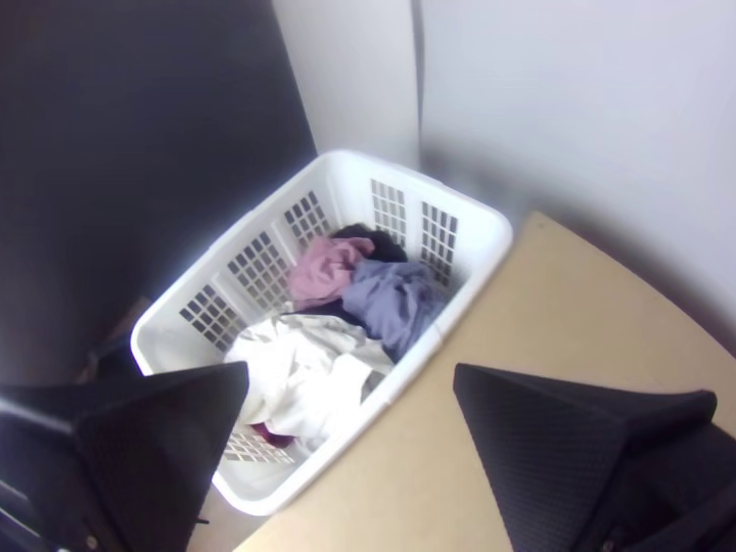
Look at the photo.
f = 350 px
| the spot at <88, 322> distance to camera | 82.9 centimeters. |
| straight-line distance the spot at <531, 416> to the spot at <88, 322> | 117.9 centimeters. |
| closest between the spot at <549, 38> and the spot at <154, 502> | The spot at <154, 502>. |
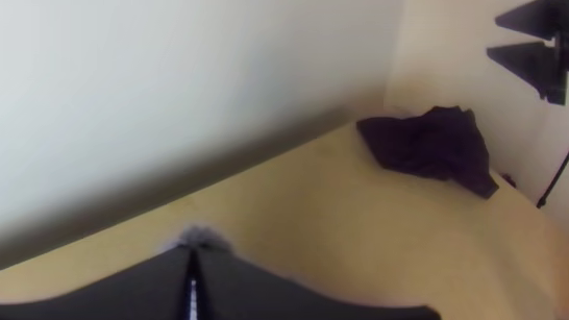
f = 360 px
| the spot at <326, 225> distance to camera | 58.6 centimeters. |
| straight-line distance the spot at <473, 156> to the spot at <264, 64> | 50.1 centimeters. |
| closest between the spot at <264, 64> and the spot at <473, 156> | The spot at <473, 156>. |
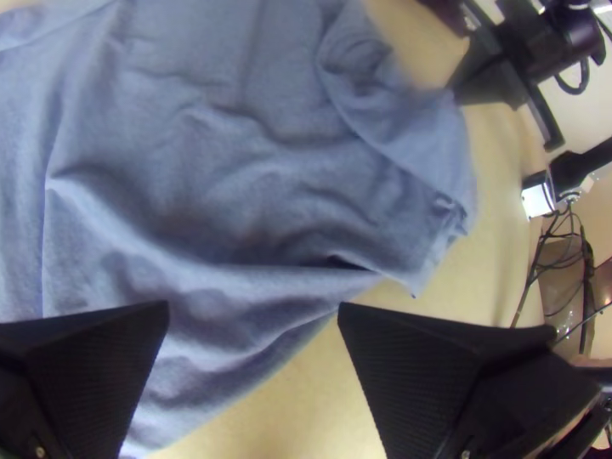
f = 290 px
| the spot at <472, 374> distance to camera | 4.8 centimeters. |
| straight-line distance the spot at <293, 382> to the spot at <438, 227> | 18.1 centimeters. |
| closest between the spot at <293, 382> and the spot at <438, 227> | The spot at <293, 382>. |
